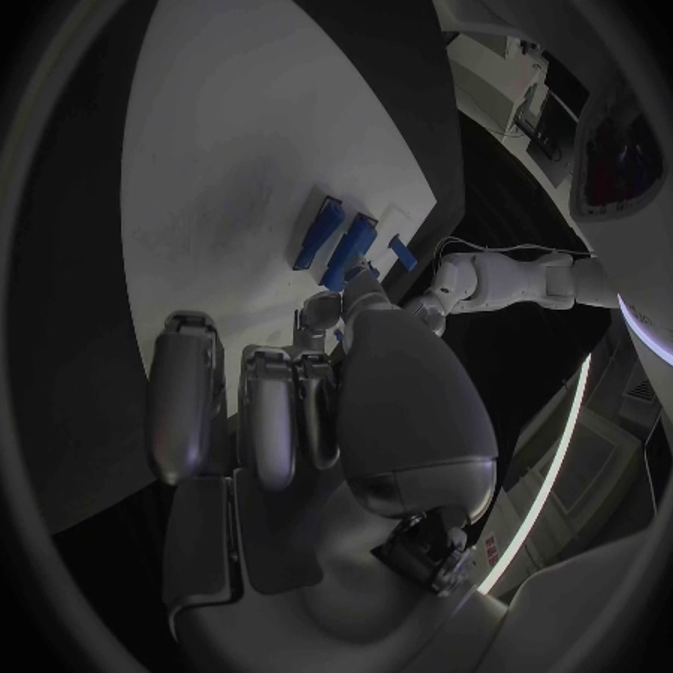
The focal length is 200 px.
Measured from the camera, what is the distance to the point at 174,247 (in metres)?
0.085

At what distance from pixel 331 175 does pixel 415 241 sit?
305 mm

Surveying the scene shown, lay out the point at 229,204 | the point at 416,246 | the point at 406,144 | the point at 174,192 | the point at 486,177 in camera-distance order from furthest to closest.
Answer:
the point at 486,177
the point at 416,246
the point at 406,144
the point at 229,204
the point at 174,192

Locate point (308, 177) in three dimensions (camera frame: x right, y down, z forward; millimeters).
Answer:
(-19, -87, 119)

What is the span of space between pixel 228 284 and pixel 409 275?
53.6cm

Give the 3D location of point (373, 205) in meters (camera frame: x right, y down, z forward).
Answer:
(0.039, -0.110, 0.193)

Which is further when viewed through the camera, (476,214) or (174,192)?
(476,214)

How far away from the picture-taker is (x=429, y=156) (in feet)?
0.630

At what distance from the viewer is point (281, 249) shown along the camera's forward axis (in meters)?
0.152

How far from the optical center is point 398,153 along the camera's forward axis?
0.514 ft

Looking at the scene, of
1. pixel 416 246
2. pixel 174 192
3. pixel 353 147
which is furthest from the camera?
pixel 416 246

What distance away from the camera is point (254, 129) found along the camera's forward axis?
0.246 feet

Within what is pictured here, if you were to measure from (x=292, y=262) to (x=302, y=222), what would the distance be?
0.034m

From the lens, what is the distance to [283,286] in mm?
187

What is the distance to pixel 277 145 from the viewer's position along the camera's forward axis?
0.090 meters

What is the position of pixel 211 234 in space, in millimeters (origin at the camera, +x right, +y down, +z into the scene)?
(-74, -48, 99)

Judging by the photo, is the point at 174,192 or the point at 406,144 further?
the point at 406,144

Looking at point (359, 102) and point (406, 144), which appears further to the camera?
point (406, 144)

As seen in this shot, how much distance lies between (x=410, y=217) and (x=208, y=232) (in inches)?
10.87

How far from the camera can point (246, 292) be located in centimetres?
15.5

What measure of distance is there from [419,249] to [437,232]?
85 mm

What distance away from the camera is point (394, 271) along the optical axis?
1.389 ft

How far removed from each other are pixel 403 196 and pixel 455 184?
21.6 cm
